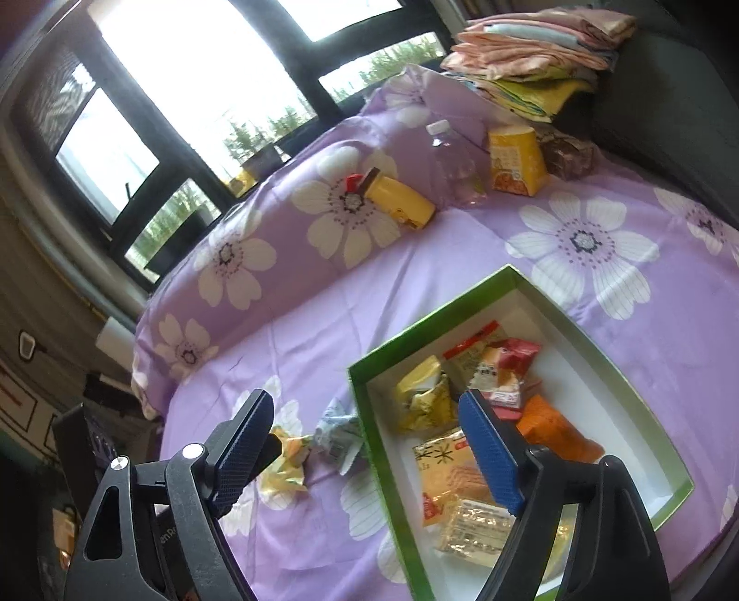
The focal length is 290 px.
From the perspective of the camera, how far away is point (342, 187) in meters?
0.515

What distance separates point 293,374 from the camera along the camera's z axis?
0.436 meters

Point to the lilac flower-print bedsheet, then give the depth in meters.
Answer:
(461,259), 0.391 meters

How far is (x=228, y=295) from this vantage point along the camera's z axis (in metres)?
0.596

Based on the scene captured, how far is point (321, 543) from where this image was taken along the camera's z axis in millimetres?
238

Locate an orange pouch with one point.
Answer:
[554,428]

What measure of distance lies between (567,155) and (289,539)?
0.717m

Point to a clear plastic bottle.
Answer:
[455, 161]

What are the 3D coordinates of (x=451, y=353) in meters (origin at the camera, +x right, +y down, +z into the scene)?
(0.092, 0.041, 0.305)

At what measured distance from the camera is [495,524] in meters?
0.156

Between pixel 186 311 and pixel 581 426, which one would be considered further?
pixel 186 311

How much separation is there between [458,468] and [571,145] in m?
0.557

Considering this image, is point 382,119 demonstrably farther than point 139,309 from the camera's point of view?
No

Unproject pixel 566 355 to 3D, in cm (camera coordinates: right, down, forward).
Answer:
(19.5, 3.9, 22.9)

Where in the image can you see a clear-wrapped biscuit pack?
(471, 527)

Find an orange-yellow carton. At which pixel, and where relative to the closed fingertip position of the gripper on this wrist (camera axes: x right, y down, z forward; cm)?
[515,159], offset (24.6, -29.9, 25.0)

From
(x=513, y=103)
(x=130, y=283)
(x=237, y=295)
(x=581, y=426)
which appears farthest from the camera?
(x=130, y=283)

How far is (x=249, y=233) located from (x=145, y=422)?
1.766m

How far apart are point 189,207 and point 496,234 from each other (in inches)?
50.92

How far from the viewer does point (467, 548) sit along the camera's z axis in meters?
0.153

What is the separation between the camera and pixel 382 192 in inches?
18.67

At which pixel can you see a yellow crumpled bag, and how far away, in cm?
[423, 398], 24.0 cm

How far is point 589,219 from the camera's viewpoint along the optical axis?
319 millimetres
